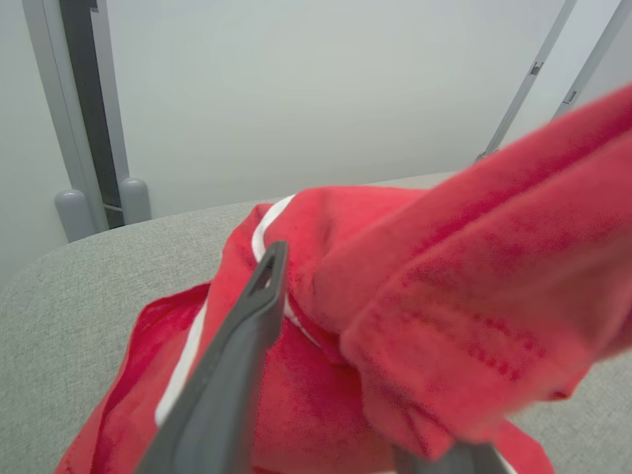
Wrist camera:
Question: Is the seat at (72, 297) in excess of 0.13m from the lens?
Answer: yes

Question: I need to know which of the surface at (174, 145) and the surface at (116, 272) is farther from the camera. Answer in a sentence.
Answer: Of the surface at (174, 145) and the surface at (116, 272), the one farther from the camera is the surface at (174, 145).

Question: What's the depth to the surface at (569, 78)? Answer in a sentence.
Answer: In this image, the depth of the surface at (569, 78) is roughly 0.783m.

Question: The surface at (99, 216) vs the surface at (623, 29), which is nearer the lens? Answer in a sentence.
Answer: Looking at the surface at (99, 216) and the surface at (623, 29), the camera sits closer to the surface at (99, 216).

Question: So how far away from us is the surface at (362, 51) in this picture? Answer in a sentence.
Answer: The range from the camera to the surface at (362, 51) is 0.574m.

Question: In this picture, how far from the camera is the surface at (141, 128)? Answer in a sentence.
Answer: The surface at (141, 128) appears at a camera distance of 0.466m.

